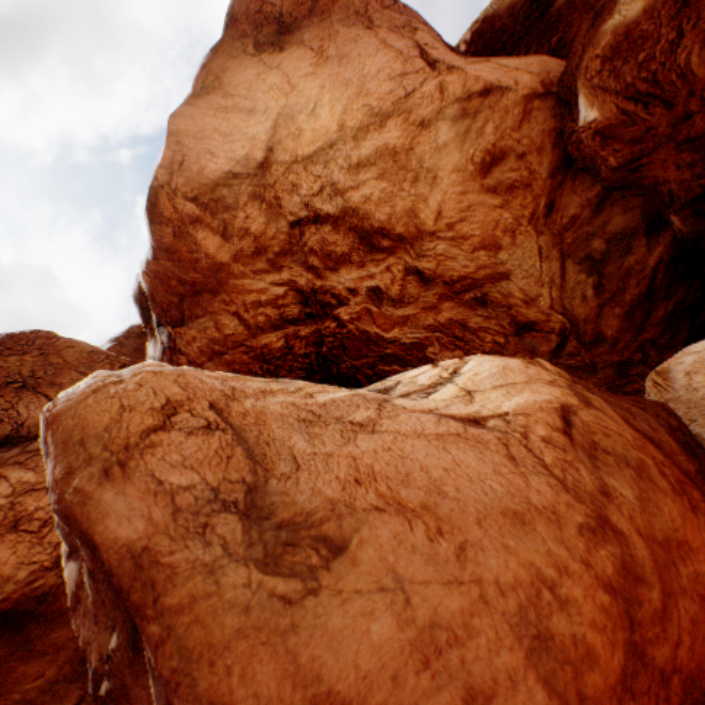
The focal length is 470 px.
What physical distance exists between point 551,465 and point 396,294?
41.4 feet

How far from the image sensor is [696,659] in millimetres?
4471

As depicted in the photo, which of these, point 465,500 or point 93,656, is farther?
point 93,656

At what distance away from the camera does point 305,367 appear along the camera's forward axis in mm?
21681

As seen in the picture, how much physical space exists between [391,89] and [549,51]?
17.6 meters

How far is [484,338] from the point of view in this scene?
1780 centimetres

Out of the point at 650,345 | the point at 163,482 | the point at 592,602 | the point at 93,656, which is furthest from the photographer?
the point at 650,345

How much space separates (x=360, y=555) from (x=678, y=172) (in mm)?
16852

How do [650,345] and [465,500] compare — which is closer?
[465,500]

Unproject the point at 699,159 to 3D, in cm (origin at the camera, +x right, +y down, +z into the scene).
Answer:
(1078, -595, 1488)

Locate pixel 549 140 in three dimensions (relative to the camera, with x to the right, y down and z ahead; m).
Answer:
(6.79, -7.25, 16.51)

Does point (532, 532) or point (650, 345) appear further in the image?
point (650, 345)

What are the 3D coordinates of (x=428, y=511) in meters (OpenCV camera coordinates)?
(0.79, 1.64, 4.71)

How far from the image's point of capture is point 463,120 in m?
16.5

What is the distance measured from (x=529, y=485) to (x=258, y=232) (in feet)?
49.3

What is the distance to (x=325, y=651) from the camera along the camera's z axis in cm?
357

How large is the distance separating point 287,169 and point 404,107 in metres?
4.47

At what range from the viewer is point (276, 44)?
62.4ft

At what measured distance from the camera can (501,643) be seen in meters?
3.68

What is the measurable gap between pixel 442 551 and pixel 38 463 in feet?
50.2

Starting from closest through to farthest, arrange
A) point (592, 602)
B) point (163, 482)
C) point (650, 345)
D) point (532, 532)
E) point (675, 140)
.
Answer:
point (592, 602)
point (532, 532)
point (163, 482)
point (675, 140)
point (650, 345)

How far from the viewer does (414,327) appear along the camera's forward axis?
18.3 metres

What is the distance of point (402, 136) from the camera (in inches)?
632
